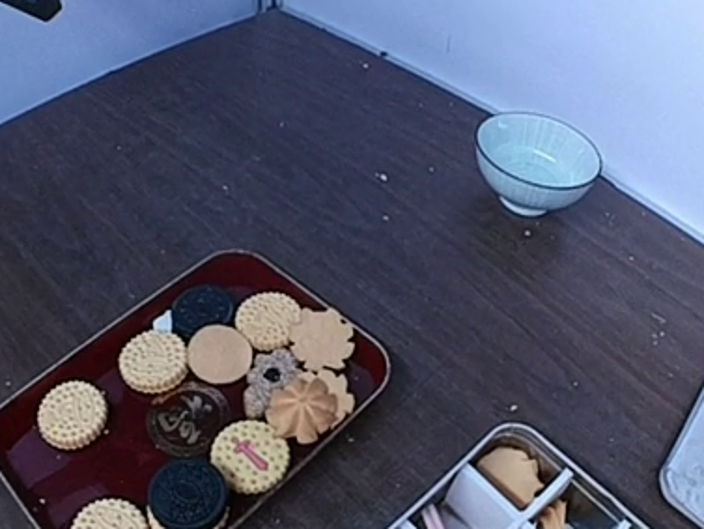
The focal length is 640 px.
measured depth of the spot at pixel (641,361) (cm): 44
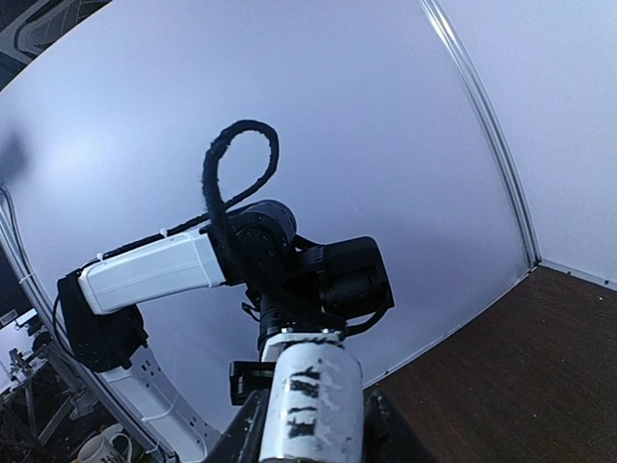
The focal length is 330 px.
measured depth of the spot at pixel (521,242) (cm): 67
